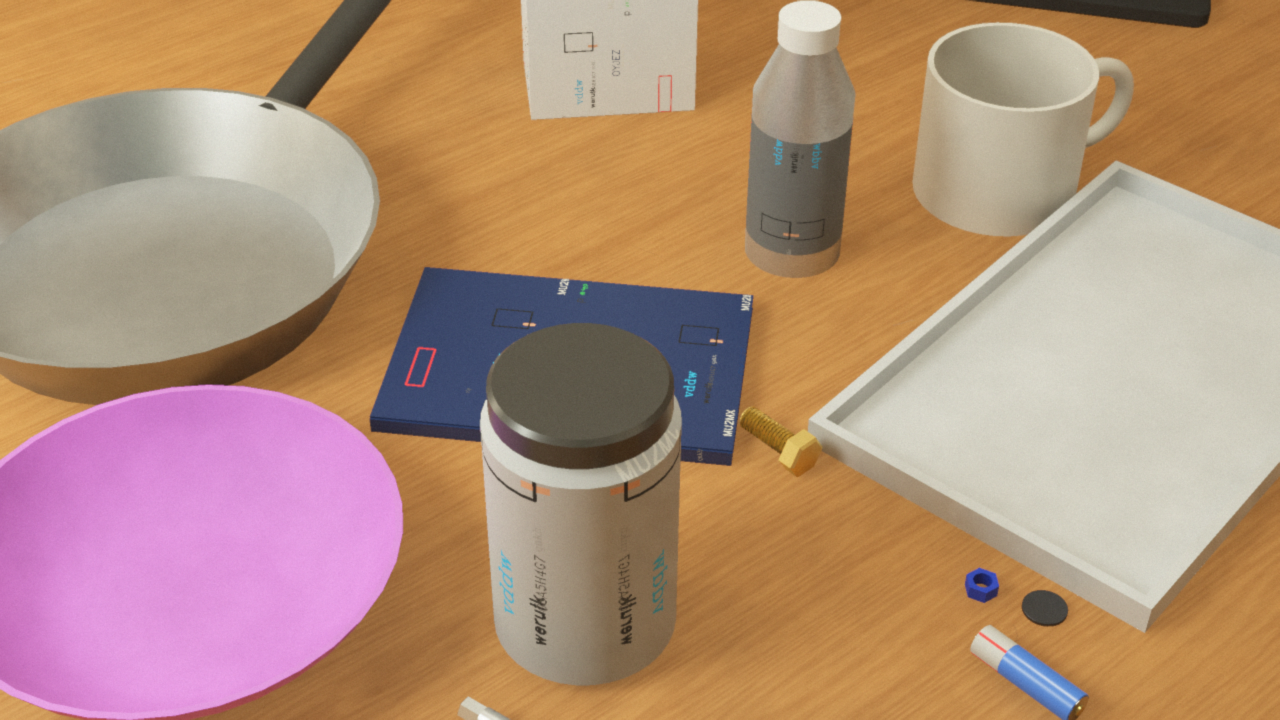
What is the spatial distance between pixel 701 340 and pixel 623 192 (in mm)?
146

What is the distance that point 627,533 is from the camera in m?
0.68

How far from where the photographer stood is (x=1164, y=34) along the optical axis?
114.1cm

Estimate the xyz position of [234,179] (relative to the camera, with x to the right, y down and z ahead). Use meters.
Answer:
(-0.227, -0.101, 1.006)

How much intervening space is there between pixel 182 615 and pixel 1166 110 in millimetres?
649

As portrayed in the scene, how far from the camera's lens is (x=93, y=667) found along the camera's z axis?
2.422 ft

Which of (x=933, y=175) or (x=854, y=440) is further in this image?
(x=933, y=175)

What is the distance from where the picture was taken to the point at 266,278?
36.92 inches

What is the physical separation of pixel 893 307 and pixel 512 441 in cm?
32.7

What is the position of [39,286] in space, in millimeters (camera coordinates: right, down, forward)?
(-311, -38, 932)

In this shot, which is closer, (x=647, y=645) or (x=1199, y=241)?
(x=647, y=645)

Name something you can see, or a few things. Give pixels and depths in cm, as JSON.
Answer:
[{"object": "nut", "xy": [984, 580], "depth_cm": 78.0}, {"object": "pan", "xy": [179, 230], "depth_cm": 96.9}]

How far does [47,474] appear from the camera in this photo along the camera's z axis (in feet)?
2.58

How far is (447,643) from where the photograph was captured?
75.5 cm

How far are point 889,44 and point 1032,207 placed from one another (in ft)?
0.68

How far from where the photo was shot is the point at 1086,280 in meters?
0.94

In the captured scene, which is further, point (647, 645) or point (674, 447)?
point (647, 645)

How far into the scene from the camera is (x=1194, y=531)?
31.62 inches
